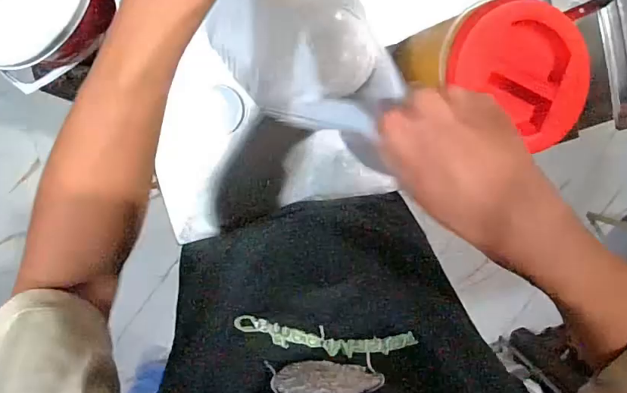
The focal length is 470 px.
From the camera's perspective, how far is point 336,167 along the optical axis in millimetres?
662

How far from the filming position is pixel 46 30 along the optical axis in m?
0.543

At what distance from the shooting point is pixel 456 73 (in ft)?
1.386

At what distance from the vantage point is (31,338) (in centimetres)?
23.1

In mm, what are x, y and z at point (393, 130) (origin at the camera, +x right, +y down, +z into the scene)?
(49, -40, 280)

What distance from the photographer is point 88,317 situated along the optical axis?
0.859 ft

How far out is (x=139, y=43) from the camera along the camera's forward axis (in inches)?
9.42

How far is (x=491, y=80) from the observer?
0.430 metres

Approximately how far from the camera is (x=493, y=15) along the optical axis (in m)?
0.401

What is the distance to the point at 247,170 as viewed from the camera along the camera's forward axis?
0.667 meters
